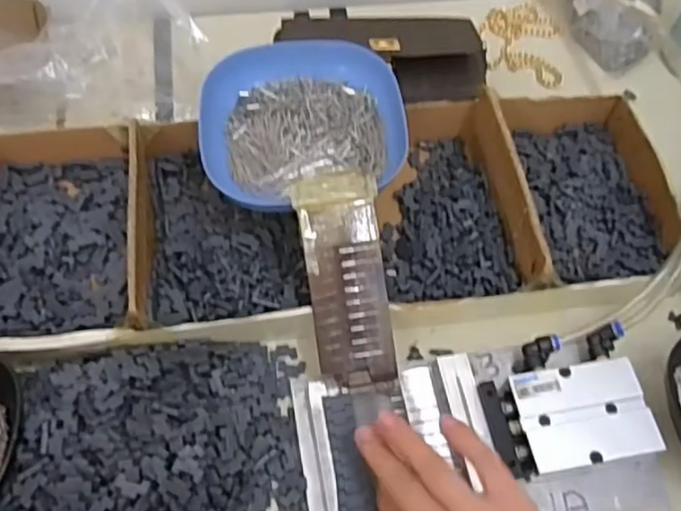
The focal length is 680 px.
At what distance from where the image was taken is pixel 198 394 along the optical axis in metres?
0.430

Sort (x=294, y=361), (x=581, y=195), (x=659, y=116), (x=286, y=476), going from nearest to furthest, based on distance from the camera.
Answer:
(x=286, y=476) → (x=294, y=361) → (x=581, y=195) → (x=659, y=116)

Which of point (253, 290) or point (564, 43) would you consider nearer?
point (253, 290)

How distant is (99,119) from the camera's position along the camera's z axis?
1.845 feet

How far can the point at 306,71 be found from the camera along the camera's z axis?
523 mm

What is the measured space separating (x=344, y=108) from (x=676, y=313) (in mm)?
287

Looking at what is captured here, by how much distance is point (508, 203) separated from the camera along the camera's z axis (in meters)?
0.486

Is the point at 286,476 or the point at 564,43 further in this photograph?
the point at 564,43

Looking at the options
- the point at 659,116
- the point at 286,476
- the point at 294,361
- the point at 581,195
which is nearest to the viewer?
the point at 286,476

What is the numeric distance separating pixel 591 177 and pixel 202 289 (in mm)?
318

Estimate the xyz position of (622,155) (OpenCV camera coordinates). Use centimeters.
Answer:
(22.9, -8.1, 54.7)

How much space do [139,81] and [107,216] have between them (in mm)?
145

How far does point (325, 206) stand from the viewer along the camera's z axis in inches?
17.15

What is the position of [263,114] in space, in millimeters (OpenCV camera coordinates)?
(-57, -104, 502)

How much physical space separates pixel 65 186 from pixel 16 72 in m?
0.088

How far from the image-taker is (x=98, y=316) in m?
0.452

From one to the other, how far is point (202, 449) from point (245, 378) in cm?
5.7

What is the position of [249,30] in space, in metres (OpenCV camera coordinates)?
(-0.081, -0.202, 0.608)

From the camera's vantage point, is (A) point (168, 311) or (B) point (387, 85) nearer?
(A) point (168, 311)

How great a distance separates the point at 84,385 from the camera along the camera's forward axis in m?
0.415

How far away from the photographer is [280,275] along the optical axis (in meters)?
0.480

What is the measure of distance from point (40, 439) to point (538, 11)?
55.9 centimetres

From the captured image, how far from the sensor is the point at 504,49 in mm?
626
